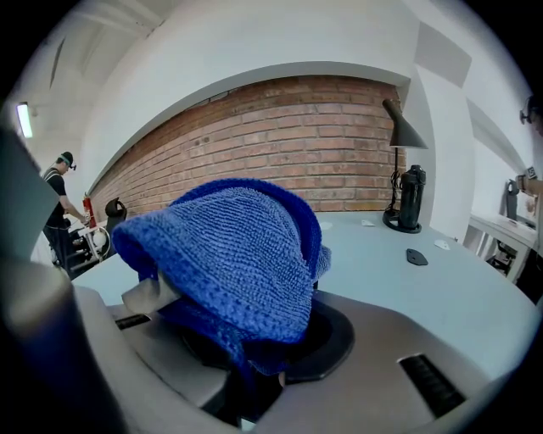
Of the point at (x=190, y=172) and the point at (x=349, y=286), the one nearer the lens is the point at (x=349, y=286).
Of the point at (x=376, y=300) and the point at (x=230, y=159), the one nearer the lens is the point at (x=376, y=300).
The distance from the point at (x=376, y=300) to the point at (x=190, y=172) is 95.0 centimetres.
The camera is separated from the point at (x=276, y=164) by 58.6 centimetres.
